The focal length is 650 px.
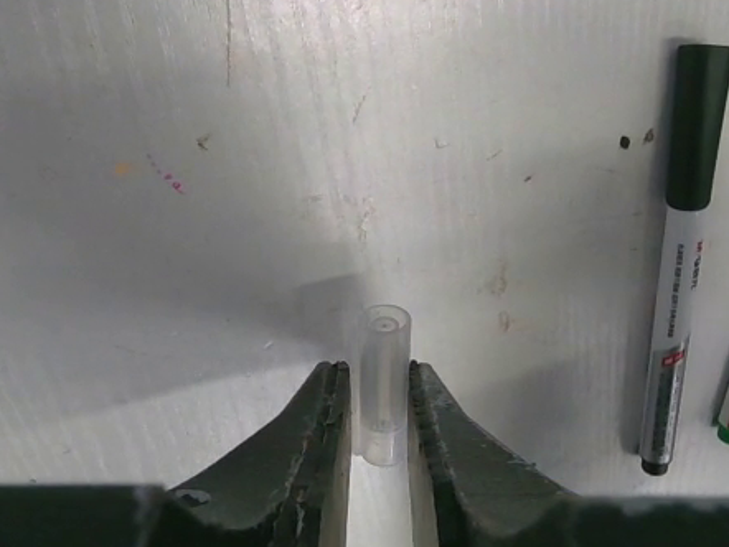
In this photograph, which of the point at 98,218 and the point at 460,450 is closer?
the point at 460,450

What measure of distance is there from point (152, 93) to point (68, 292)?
44 mm

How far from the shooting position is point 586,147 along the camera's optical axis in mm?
158

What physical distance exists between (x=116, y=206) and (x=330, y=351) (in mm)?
61

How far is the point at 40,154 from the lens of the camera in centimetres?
12.1

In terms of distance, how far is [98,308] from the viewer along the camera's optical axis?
13.6 centimetres

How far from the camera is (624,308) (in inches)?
7.35

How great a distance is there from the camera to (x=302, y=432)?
0.322ft

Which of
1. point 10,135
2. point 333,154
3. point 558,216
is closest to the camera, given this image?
point 10,135

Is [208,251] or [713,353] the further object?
[713,353]

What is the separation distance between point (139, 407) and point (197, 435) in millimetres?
16

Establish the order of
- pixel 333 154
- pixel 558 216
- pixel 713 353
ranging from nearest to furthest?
1. pixel 333 154
2. pixel 558 216
3. pixel 713 353

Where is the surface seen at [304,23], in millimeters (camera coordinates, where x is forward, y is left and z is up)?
(126, 12, 48)

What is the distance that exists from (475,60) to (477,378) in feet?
0.28

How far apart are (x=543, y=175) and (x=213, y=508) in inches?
4.67

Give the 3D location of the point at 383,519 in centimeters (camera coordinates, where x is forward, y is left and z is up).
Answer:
(19.2, -0.6, -7.4)

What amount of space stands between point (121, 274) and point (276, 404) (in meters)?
0.05

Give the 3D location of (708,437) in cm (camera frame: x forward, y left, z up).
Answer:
(22.9, -12.5, -6.0)

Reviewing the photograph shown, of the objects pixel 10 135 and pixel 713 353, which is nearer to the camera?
pixel 10 135

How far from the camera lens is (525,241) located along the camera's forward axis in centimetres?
16.5

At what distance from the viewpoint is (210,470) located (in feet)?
0.28

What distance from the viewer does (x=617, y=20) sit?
0.481ft

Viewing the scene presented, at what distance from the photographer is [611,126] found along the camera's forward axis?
0.519ft
